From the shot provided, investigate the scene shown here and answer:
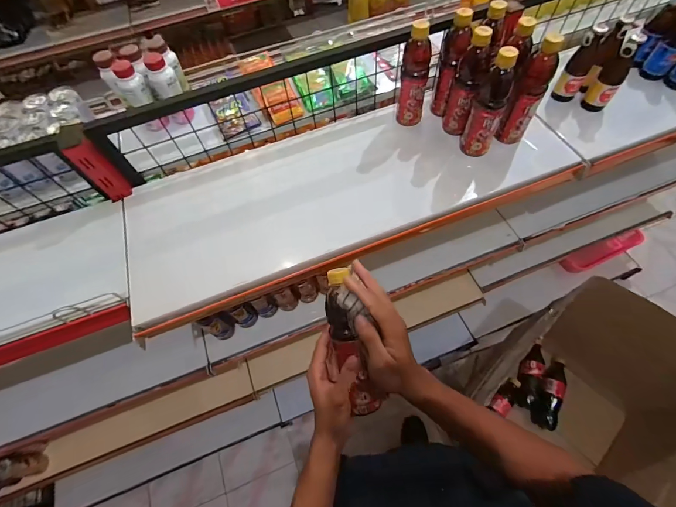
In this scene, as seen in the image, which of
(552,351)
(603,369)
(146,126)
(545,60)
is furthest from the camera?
(552,351)

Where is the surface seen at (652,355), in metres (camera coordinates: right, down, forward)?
(0.709, 0.229, 0.734)

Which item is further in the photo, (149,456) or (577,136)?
(149,456)

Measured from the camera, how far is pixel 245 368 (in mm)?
1099

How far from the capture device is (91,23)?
153.9cm

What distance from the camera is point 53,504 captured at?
1217 millimetres

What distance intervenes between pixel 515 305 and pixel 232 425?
1382mm

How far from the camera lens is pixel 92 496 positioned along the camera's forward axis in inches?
49.49

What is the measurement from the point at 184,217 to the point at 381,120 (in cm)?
47.7

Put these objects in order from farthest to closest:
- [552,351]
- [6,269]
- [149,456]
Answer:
1. [149,456]
2. [552,351]
3. [6,269]

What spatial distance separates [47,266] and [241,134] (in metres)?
0.490

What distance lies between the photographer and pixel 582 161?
0.629m

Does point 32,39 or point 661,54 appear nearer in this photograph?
point 661,54

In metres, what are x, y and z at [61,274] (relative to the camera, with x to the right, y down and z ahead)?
(-0.589, 0.044, 0.693)

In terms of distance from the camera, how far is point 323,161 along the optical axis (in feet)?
2.252

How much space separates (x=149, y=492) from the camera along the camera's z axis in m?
1.305

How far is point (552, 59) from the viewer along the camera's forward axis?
0.527 meters

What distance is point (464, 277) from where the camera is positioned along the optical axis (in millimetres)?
1213

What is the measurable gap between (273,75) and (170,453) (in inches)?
57.52

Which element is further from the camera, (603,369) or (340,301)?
(603,369)

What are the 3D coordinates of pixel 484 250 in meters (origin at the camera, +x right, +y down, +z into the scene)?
(0.418, -0.008, 0.932)

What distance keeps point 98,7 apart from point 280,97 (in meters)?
1.480

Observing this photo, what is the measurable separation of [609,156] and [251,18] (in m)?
2.121
